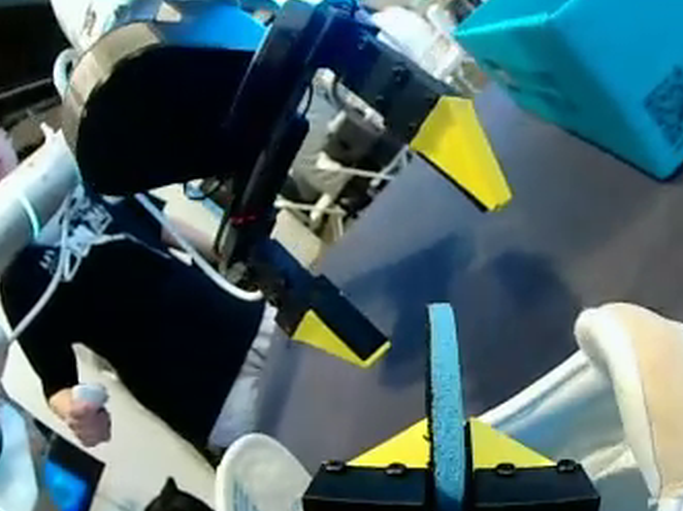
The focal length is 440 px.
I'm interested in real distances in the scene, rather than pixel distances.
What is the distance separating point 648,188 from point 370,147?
8.362 feet

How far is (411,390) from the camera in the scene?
356 millimetres

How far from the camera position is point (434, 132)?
133 millimetres

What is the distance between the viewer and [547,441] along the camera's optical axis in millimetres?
137

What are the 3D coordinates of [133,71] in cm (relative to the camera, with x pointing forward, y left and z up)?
(13.0, 7.6, 6.2)

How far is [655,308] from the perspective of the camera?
0.191m

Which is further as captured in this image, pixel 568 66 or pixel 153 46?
pixel 568 66

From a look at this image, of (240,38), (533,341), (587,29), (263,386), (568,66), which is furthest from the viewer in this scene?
(263,386)

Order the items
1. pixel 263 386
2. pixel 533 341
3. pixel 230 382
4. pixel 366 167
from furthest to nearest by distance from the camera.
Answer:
pixel 366 167
pixel 230 382
pixel 263 386
pixel 533 341

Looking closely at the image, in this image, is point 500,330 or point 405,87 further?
point 500,330

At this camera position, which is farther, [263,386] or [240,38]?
[263,386]

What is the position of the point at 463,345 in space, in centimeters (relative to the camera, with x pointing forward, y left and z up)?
(33.6, -9.7, -7.3)

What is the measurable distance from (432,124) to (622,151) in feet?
0.764

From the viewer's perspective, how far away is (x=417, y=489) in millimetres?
72

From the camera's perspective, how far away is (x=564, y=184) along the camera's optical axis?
1.123 ft

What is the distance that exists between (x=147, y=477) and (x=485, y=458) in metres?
3.243

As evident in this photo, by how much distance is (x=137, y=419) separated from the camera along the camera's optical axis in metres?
2.802

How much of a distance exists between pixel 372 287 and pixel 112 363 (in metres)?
0.677

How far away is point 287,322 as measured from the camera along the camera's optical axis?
7.73 inches

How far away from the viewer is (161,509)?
1.728m

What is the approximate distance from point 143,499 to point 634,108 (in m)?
3.254

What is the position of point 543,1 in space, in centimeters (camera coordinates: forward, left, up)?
(47.7, -25.5, 35.9)

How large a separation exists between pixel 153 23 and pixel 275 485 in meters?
0.174
